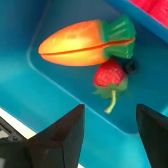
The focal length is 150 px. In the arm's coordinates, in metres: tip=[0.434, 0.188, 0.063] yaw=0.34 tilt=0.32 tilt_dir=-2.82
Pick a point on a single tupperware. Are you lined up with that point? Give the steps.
Single tupperware: pixel (6, 60)
Where the gripper would land: (122, 90)
Offset right in the picture ≈ -0.120 m
Offset up in the picture ≈ 0.022 m
Picture right, in the arm's axes = (cos(yaw), sin(yaw)) = (cos(0.34), sin(0.34)) = (0.943, 0.333)
Picture up, in the arm's axes = (-sin(yaw), cos(yaw)) = (-0.333, 0.943)
Move = offset right × picture right + offset up × picture up = -0.120 × (0.943, 0.333) + 0.022 × (-0.333, 0.943) = (-0.120, -0.019) m
Target = tip + move = (0.434, 0.188) + (-0.120, -0.019) = (0.314, 0.169) m
Length of the move = √((-0.120)² + (-0.019)²) = 0.121 m
Lined up (within 0.02 m)? 0.121 ≥ 0.02, so no
